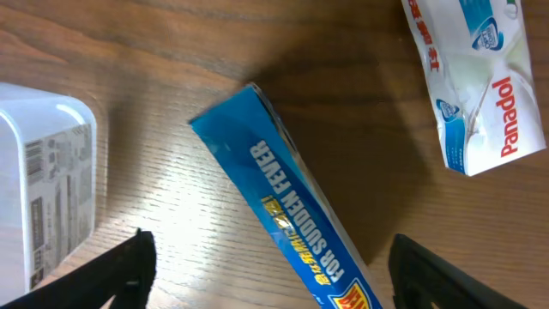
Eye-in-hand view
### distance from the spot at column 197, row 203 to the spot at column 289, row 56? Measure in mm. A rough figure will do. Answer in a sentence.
The 3D distance between the spot at column 197, row 203 and the spot at column 289, row 56 comes to 127 millimetres.

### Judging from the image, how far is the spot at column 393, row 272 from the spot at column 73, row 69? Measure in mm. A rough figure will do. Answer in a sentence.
Measured point to point, the spot at column 393, row 272 and the spot at column 73, row 69 are 222 millimetres apart.

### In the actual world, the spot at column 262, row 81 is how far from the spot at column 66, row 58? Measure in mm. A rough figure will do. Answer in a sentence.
Measured in 3D, the distance from the spot at column 262, row 81 to the spot at column 66, row 58 is 134 millimetres.

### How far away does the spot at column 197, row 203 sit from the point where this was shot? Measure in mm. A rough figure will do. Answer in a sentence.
The distance from the camera to the spot at column 197, row 203 is 212 millimetres.

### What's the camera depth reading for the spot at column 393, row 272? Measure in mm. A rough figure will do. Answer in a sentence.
The camera sees the spot at column 393, row 272 at a depth of 93 millimetres.

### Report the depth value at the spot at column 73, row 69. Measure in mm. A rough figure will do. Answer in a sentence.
From the viewpoint of this photo, the spot at column 73, row 69 is 188 millimetres away.

